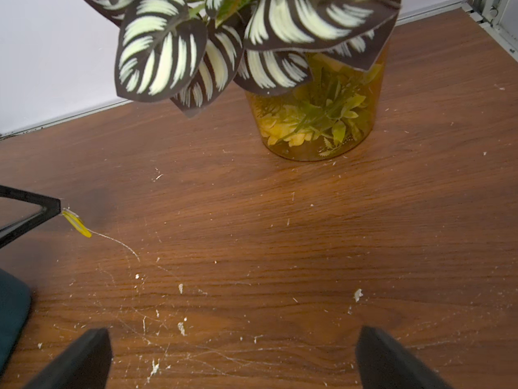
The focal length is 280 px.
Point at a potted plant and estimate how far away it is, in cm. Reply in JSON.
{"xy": [288, 23], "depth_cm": 11.6}
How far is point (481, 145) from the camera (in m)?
0.270
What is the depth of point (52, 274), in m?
0.359
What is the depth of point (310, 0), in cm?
11.2
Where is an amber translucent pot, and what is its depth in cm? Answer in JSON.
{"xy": [315, 121], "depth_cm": 28.2}
